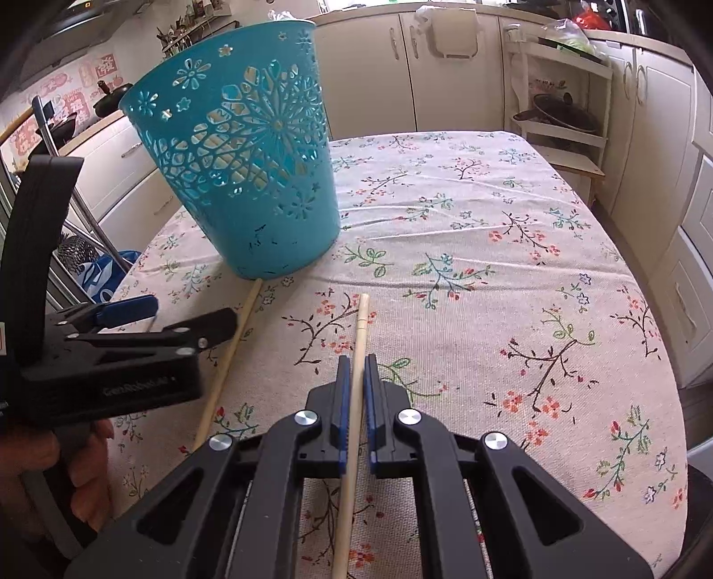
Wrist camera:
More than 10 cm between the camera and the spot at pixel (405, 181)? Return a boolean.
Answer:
true
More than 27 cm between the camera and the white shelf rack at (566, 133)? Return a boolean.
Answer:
true
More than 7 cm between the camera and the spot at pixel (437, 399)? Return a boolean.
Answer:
true
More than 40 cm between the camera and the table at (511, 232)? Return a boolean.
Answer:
false
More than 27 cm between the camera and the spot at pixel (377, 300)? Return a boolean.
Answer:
false
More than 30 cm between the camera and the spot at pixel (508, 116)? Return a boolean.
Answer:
true
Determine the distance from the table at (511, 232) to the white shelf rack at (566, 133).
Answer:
~85.3 cm
